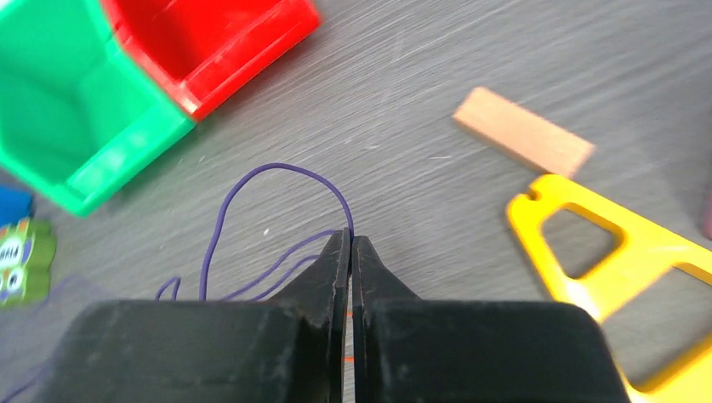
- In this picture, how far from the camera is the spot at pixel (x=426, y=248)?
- 225 millimetres
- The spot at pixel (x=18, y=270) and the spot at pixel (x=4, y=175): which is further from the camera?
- The spot at pixel (x=4, y=175)
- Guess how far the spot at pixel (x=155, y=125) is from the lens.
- 269 millimetres
